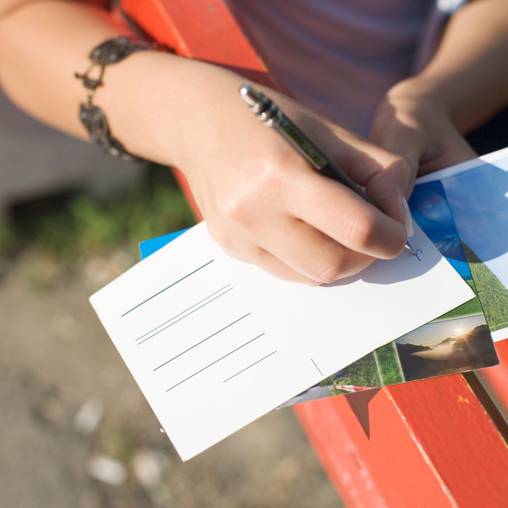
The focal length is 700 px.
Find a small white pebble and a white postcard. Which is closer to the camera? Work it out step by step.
Small white pebble: at (107, 470), depth ≈ 48.0 cm
White postcard: at (255, 329), depth ≈ 27.9 cm
Comparison: 27.9 < 48.0
Answer: white postcard
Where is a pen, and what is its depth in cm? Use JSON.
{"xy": [299, 139], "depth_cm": 24.1}
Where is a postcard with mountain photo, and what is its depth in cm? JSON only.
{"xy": [432, 337], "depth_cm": 26.6}
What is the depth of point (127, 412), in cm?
50.9
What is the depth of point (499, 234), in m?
0.28
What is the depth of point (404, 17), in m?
0.40
